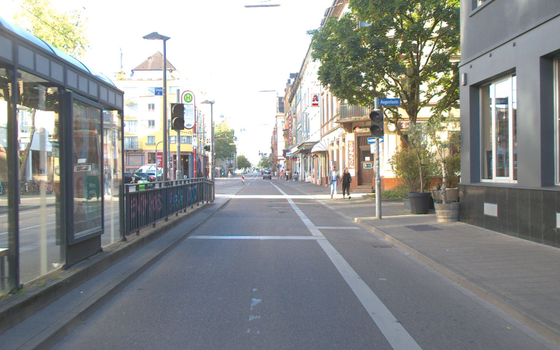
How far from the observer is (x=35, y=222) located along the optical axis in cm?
1599

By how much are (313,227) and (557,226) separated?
6.13 metres

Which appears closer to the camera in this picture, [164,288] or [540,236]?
[164,288]

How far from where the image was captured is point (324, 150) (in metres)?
46.2

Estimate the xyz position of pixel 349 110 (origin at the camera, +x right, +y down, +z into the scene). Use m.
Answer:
(4.14, -3.68, 30.99)

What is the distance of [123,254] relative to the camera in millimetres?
8189

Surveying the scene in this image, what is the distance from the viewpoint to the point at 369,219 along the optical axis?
1508 centimetres

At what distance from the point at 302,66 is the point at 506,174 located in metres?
52.1

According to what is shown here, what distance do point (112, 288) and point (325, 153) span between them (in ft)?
124

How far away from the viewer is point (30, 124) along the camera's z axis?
149 feet

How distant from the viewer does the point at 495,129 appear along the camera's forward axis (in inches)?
483

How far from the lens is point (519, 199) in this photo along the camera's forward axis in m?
10.6

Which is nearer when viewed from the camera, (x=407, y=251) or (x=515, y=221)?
(x=407, y=251)

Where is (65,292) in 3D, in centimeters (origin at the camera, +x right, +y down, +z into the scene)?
(-243, 127, 587)

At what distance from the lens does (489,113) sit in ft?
43.0

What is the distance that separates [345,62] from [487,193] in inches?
499

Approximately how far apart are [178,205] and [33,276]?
27.1ft

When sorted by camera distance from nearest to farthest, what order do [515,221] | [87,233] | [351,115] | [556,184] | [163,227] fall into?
[87,233] → [556,184] → [515,221] → [163,227] → [351,115]

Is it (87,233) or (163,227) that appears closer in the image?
(87,233)

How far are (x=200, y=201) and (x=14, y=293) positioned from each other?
587 inches

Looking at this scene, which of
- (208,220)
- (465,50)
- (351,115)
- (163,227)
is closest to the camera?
(163,227)

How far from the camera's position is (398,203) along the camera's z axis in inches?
883

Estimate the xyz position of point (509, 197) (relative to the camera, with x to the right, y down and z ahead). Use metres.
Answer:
(4.88, 0.46, 11.02)
